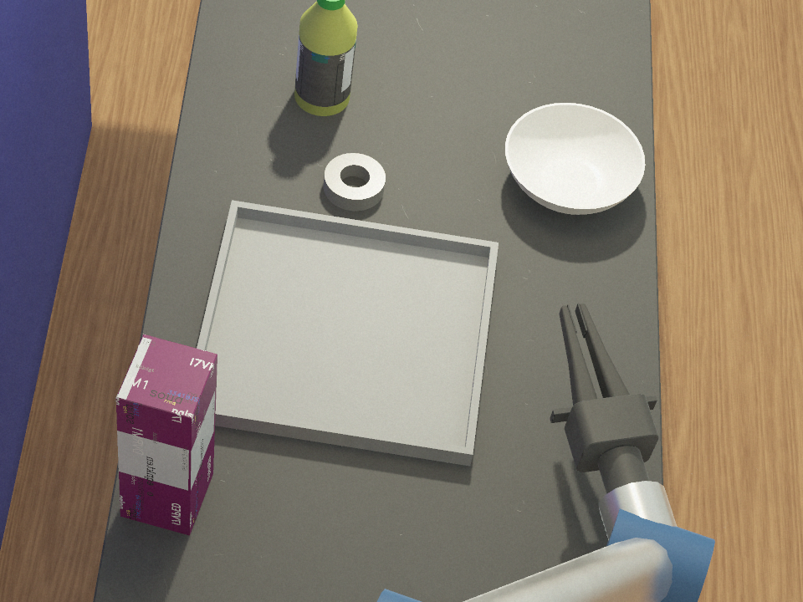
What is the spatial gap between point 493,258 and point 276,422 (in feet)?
1.010

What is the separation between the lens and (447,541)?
1816 millimetres

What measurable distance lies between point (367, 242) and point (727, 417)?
1.036m

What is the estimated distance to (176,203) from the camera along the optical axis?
2.033m

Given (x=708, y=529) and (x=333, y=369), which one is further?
(x=708, y=529)

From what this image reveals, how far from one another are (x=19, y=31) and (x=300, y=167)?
48.1cm

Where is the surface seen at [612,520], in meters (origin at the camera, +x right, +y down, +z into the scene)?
(0.189, 0.197, 1.723)

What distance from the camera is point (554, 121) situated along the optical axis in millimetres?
2120

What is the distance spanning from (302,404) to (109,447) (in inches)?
36.29

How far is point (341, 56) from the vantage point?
6.760 ft

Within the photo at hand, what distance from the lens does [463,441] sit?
1.883 meters

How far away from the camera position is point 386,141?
2.115m

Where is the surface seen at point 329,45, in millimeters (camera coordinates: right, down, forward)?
(-77, -271, 2042)

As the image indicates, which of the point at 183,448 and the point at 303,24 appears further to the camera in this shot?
the point at 303,24

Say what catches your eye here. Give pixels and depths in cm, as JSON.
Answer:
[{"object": "bowl", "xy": [574, 158], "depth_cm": 212.1}]

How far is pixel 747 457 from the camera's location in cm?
284.4

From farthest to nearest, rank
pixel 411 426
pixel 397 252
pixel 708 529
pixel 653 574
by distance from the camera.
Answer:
pixel 708 529 → pixel 397 252 → pixel 411 426 → pixel 653 574

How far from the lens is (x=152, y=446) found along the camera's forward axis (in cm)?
168.6
